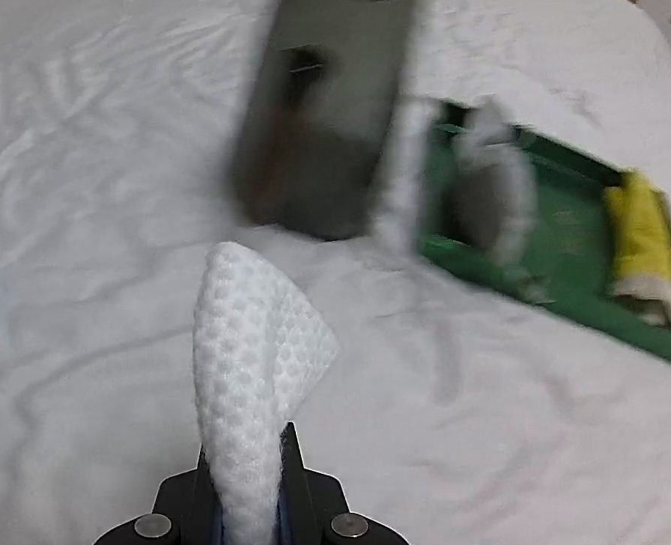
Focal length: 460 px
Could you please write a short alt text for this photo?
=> A black gripper holds a textured white cloth above a white sheet, with a grey container and a green tray nearby.
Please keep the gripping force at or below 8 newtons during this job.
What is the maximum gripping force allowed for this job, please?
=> 8 newtons
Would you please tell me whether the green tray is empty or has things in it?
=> It has things in it
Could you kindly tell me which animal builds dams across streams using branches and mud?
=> The beaver
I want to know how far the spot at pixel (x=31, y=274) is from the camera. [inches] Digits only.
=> 12.1
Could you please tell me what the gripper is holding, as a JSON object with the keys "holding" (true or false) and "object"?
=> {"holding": true, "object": "white textured cloth"}
